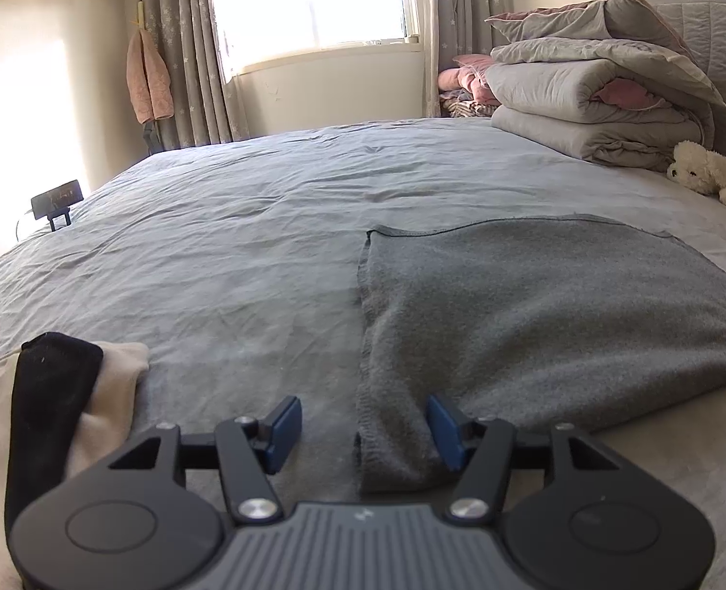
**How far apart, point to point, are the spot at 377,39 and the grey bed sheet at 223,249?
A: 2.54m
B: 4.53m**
A

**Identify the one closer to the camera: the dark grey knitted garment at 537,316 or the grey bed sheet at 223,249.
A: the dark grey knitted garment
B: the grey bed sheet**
A

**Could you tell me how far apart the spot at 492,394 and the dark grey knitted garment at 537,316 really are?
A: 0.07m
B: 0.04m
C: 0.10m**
A

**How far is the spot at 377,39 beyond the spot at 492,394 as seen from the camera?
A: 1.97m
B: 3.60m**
A

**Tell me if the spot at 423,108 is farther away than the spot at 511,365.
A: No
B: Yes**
B

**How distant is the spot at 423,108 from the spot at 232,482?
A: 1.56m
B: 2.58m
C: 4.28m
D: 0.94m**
B

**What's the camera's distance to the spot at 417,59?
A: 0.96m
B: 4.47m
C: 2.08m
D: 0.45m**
C

